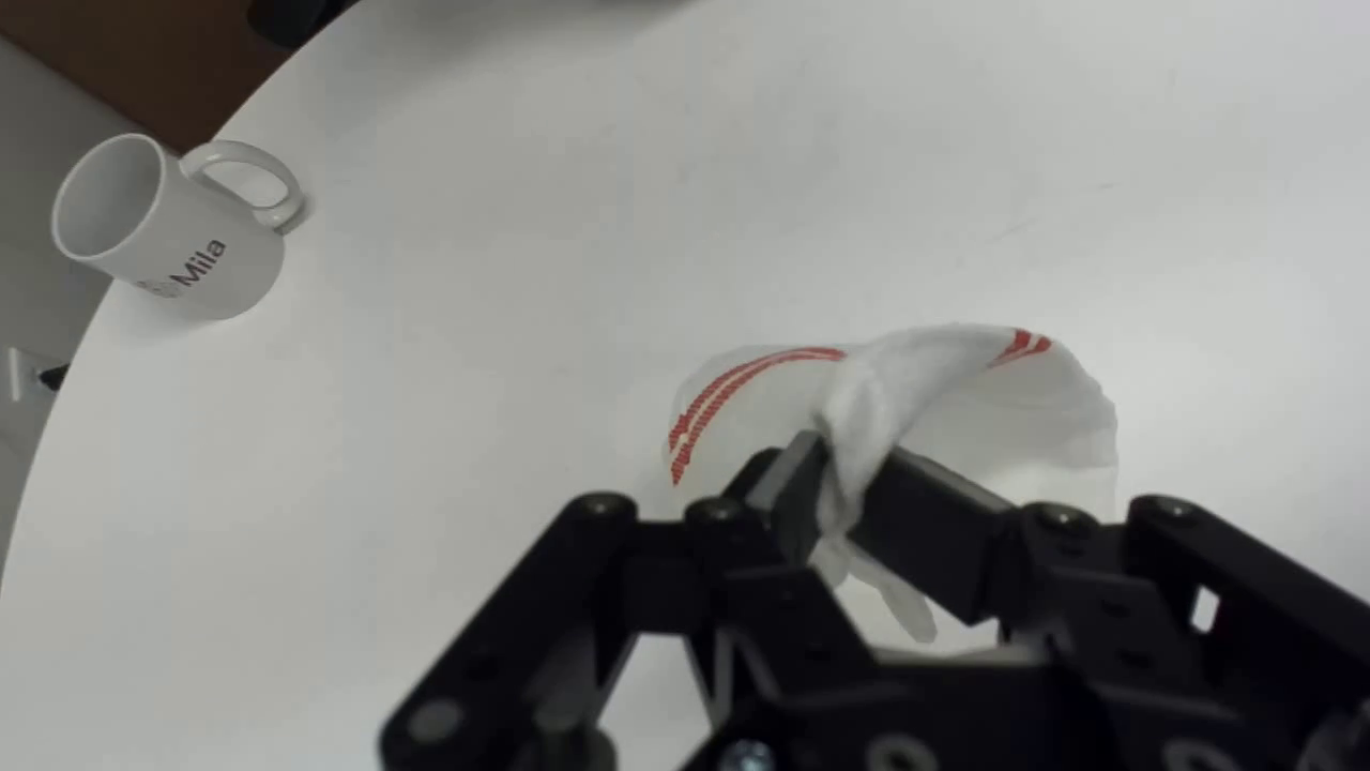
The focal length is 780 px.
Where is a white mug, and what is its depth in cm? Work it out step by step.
Position in the image: (203, 241)
Edges: (139, 289), (216, 140)
Apparent size = √((216 − 139)² + (289 − 140)²) = 168 px
True size ≈ 10.1 cm
Depth = focal length × true size / apparent size = 780 × 10.1 / 168 = 46.9 cm
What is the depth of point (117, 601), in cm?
50.0
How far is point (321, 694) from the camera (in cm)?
44.0
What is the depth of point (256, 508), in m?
0.49
